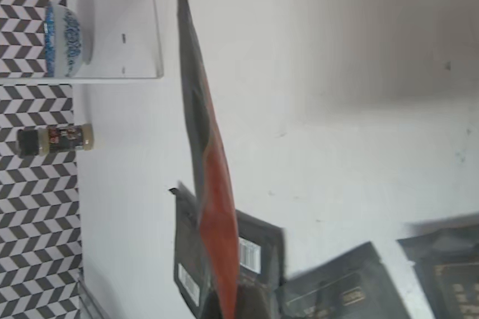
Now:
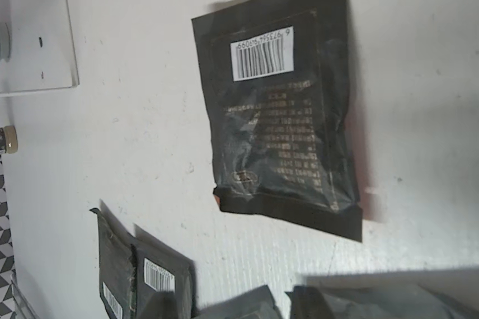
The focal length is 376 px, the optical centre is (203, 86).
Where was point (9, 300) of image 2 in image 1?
[75, 297]
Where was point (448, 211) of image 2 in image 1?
out of view
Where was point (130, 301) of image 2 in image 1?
[208, 278]
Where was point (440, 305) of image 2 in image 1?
out of view
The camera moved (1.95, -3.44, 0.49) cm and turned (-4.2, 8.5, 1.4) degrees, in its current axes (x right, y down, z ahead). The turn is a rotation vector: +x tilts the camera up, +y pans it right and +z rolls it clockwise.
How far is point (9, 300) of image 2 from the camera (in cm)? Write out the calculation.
Match in image 1: (75, 297)
Lens distortion: small, but non-square pixels can throw off triangulation
Depth ≈ 68.6 cm
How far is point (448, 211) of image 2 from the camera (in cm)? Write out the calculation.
Match in image 1: out of view, so can't triangulate
Depth ≈ 10.7 cm
